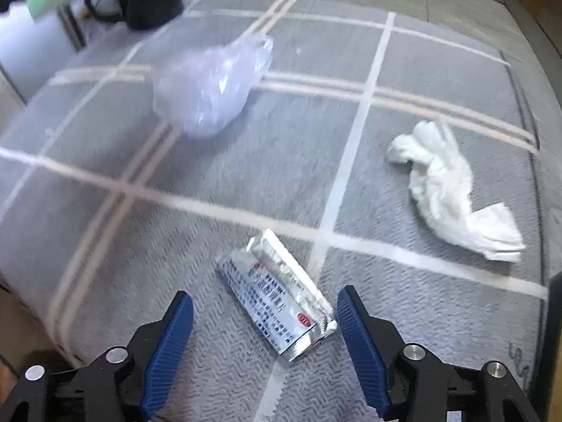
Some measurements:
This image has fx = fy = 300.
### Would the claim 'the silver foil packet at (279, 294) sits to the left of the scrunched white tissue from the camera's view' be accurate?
yes

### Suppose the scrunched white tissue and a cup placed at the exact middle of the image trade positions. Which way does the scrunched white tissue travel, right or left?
left

